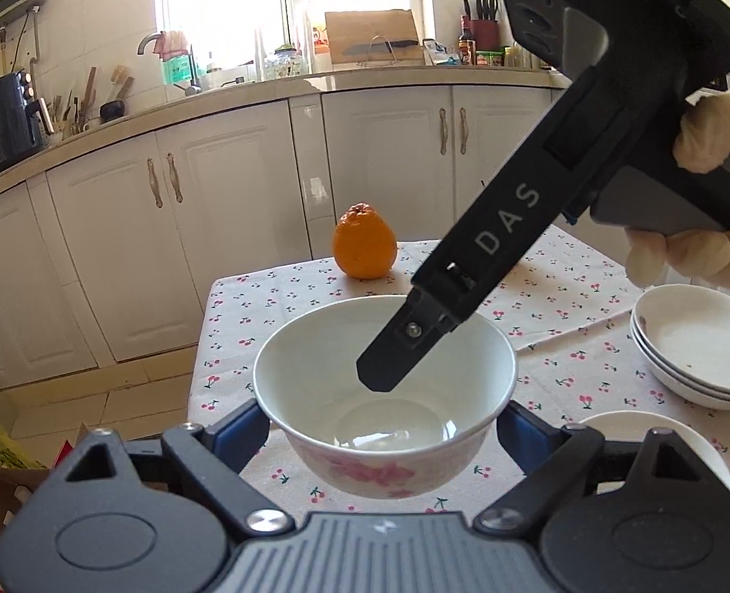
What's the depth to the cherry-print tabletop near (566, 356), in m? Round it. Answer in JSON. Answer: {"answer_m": 0.34}
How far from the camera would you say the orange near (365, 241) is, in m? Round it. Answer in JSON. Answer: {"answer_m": 0.48}
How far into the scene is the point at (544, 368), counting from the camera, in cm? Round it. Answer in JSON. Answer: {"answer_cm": 33}
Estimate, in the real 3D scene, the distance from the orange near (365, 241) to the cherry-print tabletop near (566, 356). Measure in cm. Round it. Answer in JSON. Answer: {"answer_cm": 26}
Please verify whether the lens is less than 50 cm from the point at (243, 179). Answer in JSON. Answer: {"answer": false}
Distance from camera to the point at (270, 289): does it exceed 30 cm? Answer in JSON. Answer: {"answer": true}
